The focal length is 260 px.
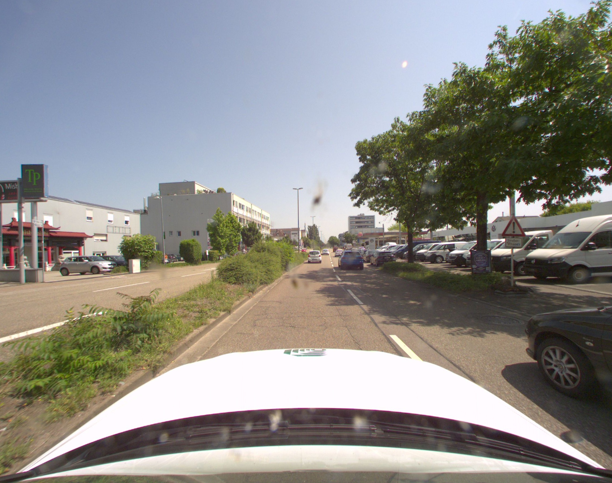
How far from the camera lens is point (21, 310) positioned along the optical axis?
251 inches

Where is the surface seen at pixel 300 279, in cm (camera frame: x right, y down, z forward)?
(-31, 212, 1454)

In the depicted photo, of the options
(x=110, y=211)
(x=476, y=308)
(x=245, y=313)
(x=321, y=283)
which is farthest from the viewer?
(x=110, y=211)

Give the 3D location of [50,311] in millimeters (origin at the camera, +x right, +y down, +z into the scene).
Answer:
(-6176, 1663, 6107)

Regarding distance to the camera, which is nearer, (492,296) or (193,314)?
(193,314)

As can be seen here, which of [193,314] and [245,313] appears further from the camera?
[245,313]

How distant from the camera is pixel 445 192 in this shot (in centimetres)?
1113

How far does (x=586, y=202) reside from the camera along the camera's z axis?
228 ft

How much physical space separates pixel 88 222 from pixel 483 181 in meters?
48.0

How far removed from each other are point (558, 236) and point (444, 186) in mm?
5793

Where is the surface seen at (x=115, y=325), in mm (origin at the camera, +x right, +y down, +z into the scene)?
(-2360, 1035, 3145)

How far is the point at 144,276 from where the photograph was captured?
1722cm

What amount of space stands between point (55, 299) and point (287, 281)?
8910 millimetres

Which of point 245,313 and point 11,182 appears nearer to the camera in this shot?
point 245,313

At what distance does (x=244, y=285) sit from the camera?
9293 millimetres

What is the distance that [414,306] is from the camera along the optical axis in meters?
7.30

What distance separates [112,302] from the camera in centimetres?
718

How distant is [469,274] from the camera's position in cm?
1030

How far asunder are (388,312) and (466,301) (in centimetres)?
328

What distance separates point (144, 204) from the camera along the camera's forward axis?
64825 millimetres

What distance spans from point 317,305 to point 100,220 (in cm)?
4623

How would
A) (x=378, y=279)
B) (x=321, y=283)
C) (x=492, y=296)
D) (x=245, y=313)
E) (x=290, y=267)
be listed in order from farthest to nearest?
(x=290, y=267) > (x=378, y=279) > (x=321, y=283) > (x=492, y=296) > (x=245, y=313)

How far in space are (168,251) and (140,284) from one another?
53.4m
